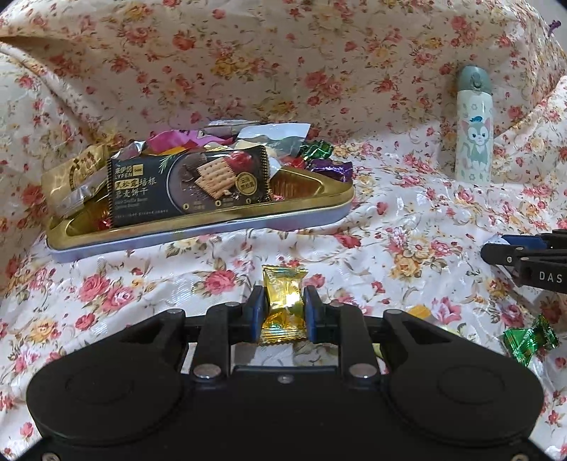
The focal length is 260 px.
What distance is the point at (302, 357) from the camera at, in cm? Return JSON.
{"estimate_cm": 13.6}
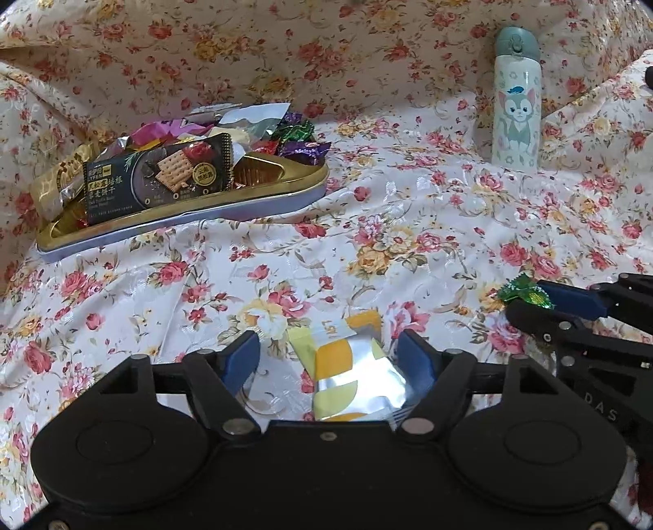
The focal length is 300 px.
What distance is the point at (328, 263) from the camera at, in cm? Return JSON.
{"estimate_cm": 20.8}
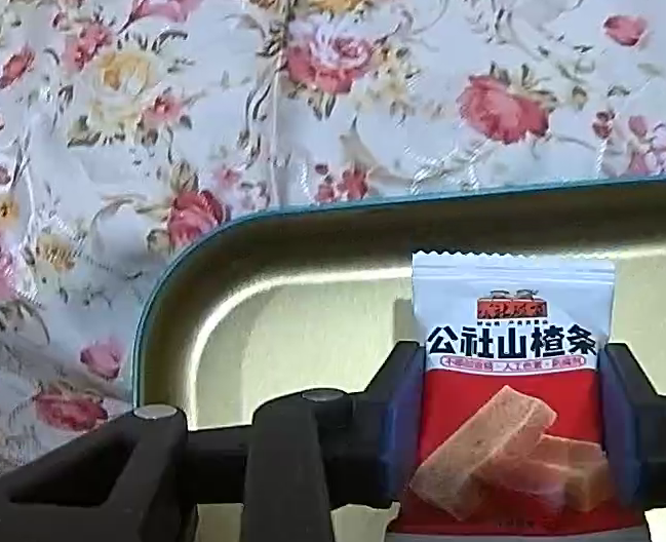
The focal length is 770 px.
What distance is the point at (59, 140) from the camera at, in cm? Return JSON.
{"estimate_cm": 23.6}
